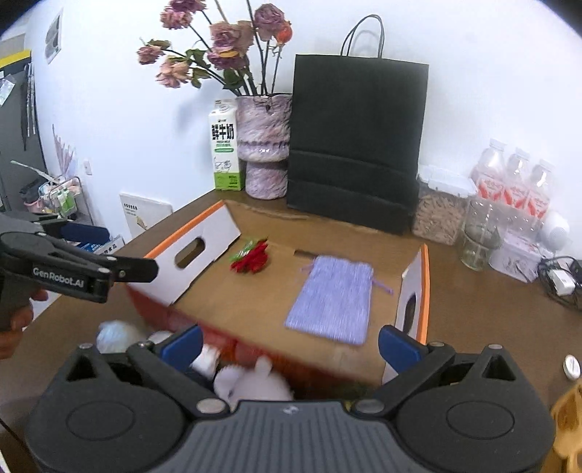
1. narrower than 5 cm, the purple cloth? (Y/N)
N
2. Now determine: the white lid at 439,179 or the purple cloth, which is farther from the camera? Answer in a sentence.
Given the white lid at 439,179 and the purple cloth, the farther one from the lens is the white lid.
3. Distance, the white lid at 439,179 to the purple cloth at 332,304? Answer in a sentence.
Taking depth into account, the white lid at 439,179 and the purple cloth at 332,304 are 30.6 cm apart.
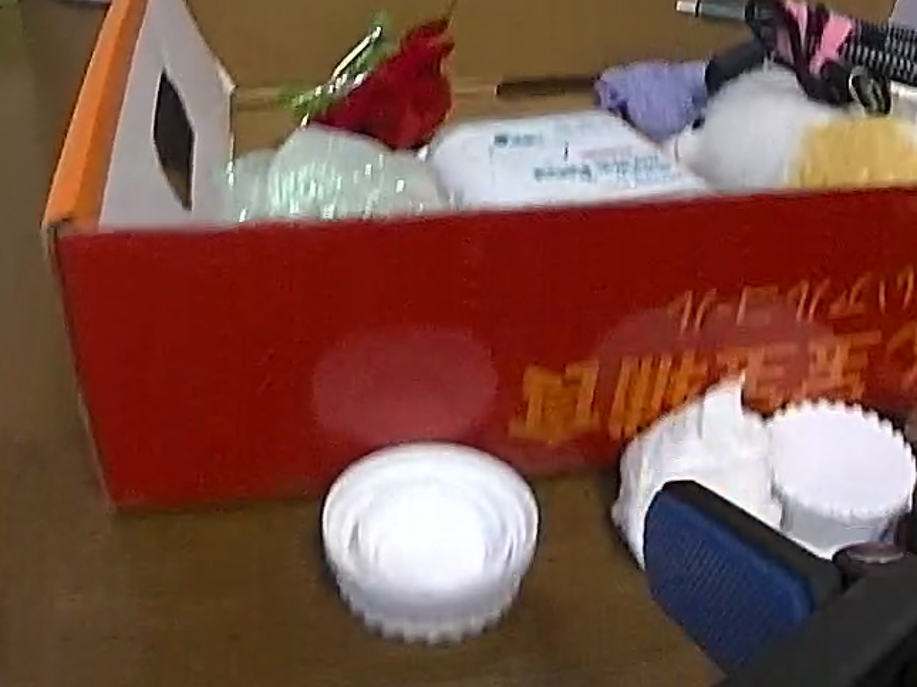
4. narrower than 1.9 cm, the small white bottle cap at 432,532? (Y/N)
N
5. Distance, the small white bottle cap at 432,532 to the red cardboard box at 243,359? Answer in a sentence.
Taking depth into account, the small white bottle cap at 432,532 and the red cardboard box at 243,359 are 4.9 cm apart.
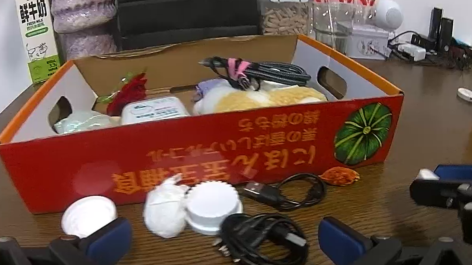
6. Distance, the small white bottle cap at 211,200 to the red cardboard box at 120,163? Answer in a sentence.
Taking depth into account, the small white bottle cap at 211,200 and the red cardboard box at 120,163 are 6.9 cm apart.
